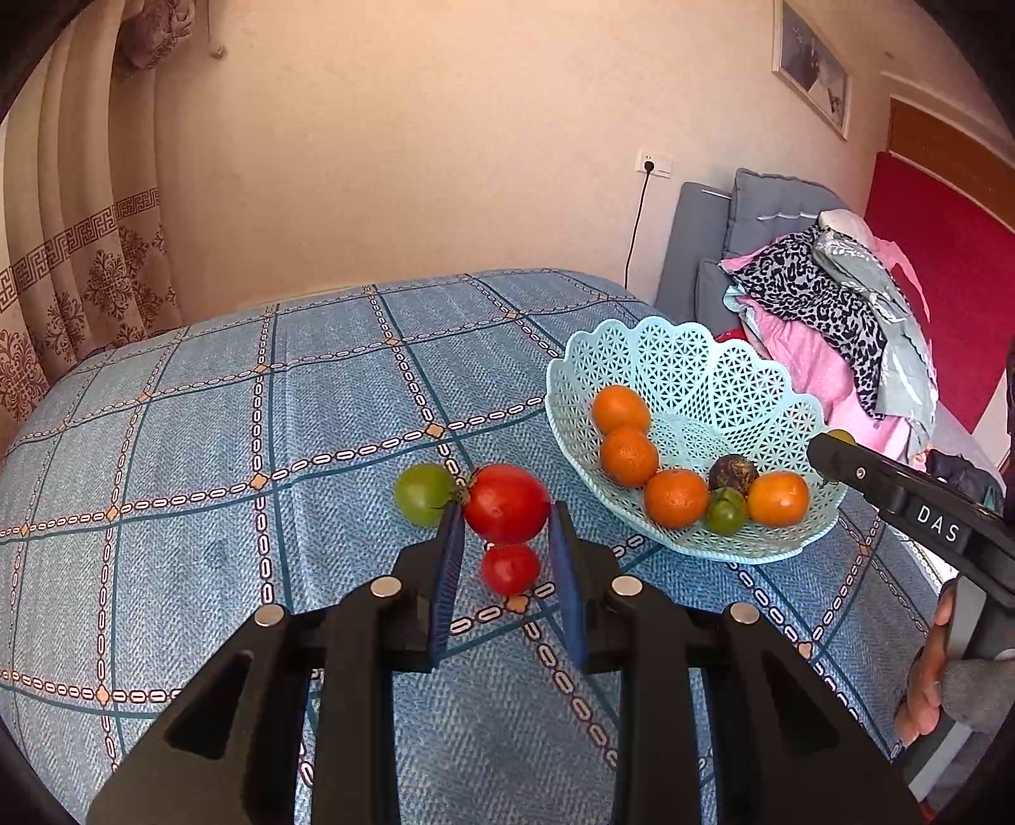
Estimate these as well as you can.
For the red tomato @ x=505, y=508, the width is 26 mm.
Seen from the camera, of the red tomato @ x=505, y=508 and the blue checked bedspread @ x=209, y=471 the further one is the blue checked bedspread.
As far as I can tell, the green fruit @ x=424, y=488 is 198 mm from the camera.
